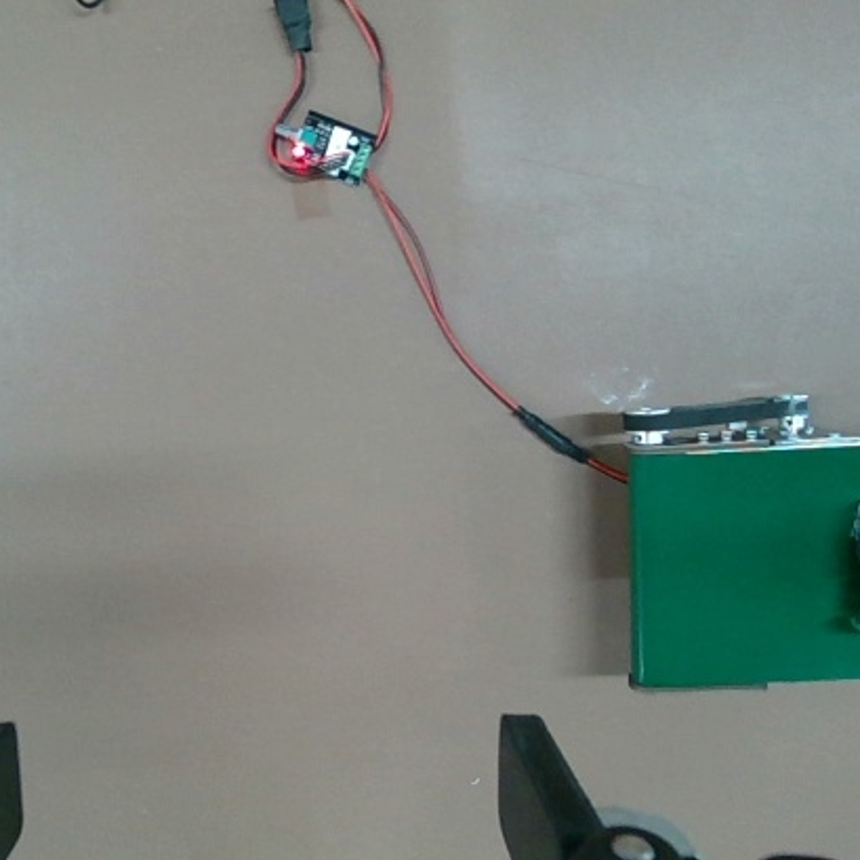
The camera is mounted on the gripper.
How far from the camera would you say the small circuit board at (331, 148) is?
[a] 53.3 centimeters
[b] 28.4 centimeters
a
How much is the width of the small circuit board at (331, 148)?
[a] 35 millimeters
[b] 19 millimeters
a
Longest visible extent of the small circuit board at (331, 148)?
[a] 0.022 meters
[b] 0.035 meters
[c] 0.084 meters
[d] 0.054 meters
d
